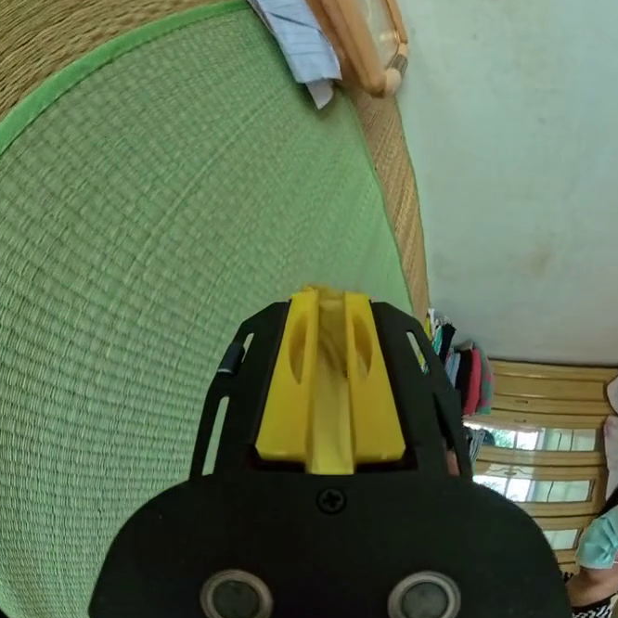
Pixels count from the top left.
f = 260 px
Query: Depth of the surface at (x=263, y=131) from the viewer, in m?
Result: 0.140 m
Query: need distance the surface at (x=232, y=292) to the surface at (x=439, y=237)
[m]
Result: 0.693 m
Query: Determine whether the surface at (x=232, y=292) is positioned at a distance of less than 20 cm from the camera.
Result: yes
